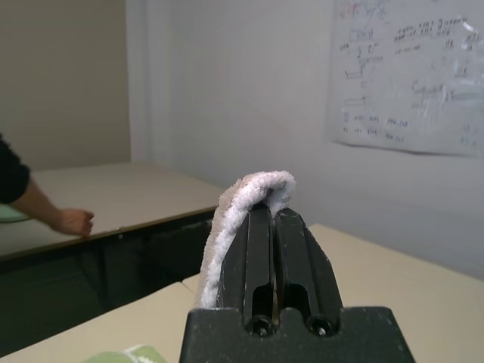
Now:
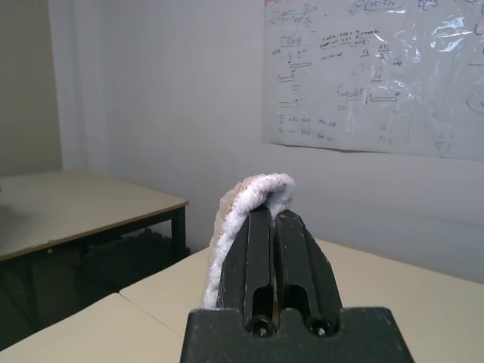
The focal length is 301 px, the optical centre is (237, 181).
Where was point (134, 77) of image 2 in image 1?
[198, 75]
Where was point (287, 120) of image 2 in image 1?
[353, 119]
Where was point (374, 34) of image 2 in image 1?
[462, 23]
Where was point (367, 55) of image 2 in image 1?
[450, 47]
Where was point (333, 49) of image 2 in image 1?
[409, 42]
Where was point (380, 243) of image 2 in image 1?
[455, 255]
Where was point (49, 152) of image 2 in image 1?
[119, 145]
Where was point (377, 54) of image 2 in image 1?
[464, 46]
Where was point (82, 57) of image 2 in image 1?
[151, 56]
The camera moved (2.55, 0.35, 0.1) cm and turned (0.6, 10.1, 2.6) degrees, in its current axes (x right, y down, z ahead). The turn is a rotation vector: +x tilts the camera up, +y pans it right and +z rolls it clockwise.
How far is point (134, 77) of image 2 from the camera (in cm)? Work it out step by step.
Same point in image 1: (198, 75)
Lens distortion: small
With the camera's turn undone = (198, 75) rotated by (-0.6, -10.1, -2.6) degrees = (137, 77)
Disparity in x = 137 − 134 = 3 px, too small to triangulate
Depth by eye ≈ 182.4 cm
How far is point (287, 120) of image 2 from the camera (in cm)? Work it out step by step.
Same point in image 1: (353, 119)
Lens distortion: small
With the camera's turn undone = (353, 119) rotated by (-0.6, -10.1, -2.6) degrees = (293, 121)
Disparity in x = 293 − 287 = 6 px, too small to triangulate
Depth by eye ≈ 128.4 cm
